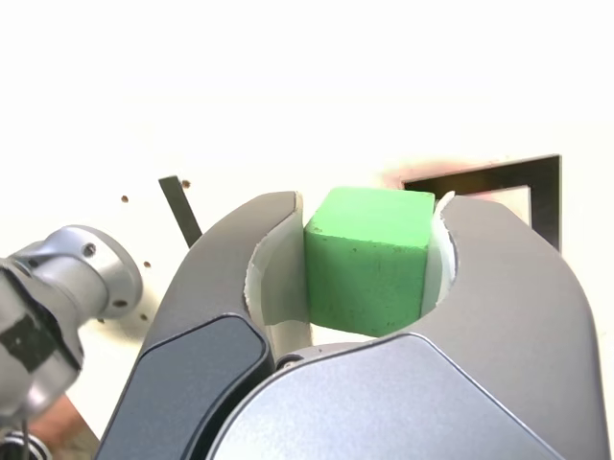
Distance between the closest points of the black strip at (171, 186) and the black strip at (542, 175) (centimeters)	17.2
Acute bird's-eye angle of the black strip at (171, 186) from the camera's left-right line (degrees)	74
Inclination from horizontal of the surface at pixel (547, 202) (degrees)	0
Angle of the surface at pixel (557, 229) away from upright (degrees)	90
